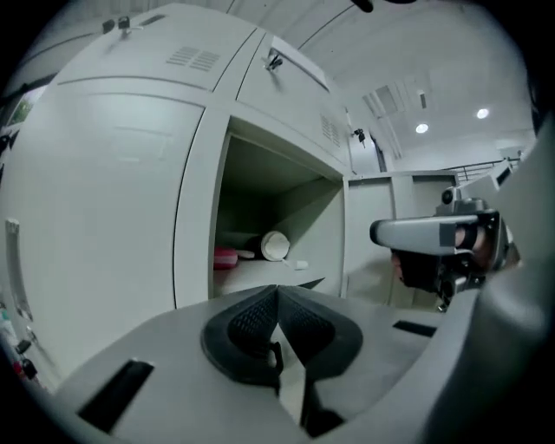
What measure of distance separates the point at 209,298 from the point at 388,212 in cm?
31.8

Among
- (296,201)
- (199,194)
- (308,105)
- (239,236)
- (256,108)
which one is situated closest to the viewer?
(199,194)

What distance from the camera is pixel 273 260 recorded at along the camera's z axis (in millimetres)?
375

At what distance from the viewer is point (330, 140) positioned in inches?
9.60

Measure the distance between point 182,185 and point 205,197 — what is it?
2.4 cm

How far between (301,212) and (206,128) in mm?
318

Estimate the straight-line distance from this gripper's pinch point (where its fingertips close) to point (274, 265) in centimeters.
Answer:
22.8

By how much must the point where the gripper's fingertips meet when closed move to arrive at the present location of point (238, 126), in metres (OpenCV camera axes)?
(-0.058, -0.174, 0.029)

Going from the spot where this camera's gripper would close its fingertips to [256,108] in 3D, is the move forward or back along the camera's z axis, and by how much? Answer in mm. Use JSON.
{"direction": "forward", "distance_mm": 35}

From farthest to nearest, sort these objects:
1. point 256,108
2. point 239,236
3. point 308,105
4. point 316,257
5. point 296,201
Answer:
point 239,236, point 296,201, point 316,257, point 308,105, point 256,108

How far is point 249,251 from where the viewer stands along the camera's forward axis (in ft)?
1.25

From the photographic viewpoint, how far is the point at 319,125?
22.7cm

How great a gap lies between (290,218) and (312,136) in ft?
0.86

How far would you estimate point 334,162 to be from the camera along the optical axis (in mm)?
241

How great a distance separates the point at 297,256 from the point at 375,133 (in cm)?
559.1

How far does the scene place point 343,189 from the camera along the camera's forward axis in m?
0.27

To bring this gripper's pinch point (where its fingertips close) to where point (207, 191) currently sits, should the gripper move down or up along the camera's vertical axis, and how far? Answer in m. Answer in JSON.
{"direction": "up", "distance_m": 0.082}

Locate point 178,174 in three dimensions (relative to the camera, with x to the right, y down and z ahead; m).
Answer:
(-0.089, -0.042, 0.097)

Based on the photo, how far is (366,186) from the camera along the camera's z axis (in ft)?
0.80

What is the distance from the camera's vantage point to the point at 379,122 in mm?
3028

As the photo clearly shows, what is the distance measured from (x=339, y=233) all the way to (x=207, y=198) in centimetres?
26.6

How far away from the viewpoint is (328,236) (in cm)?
30.1

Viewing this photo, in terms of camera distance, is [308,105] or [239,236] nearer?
[308,105]

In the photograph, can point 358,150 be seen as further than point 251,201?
No

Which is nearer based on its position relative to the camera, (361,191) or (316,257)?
(361,191)

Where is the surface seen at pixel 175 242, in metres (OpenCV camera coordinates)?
(-0.087, 0.017, 0.095)

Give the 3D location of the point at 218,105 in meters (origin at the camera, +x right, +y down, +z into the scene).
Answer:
(-0.069, -0.138, 0.116)
